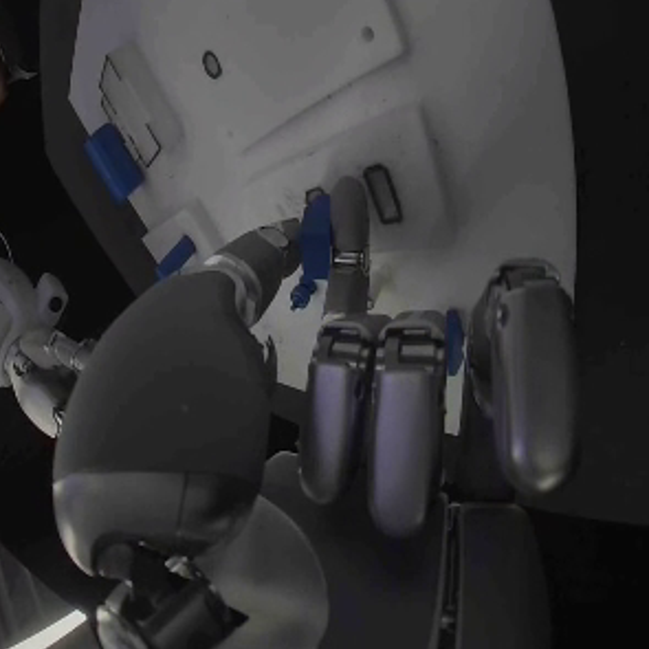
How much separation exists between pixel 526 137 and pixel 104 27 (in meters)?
0.269

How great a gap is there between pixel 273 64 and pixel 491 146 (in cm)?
9.2

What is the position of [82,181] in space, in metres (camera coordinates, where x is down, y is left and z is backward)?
(-0.184, 0.400, -0.368)

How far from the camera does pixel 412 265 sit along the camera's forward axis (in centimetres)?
15.0

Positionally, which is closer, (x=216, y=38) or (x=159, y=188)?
(x=216, y=38)

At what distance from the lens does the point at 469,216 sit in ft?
0.381

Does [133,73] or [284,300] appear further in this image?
[284,300]

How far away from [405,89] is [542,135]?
5.2 centimetres

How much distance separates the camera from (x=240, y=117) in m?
0.133

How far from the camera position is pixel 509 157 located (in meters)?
0.092

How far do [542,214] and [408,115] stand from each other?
2.41 inches

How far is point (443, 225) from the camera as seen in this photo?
0.386 ft

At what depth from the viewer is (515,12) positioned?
6.1 cm

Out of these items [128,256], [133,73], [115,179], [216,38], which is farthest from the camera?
[128,256]

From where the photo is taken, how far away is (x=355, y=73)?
9.4 cm

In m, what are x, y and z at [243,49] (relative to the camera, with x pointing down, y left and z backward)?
(-0.097, 0.034, -0.106)

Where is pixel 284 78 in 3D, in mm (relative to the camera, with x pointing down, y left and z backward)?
(-83, 15, -108)

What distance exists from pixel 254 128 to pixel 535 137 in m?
0.125

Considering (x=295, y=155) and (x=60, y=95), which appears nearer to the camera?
(x=295, y=155)

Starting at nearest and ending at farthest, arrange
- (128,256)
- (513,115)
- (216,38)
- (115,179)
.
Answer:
(513,115)
(216,38)
(115,179)
(128,256)

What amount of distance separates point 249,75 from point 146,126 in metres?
0.097

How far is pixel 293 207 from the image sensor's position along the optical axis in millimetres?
157

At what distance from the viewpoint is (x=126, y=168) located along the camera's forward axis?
0.721 feet
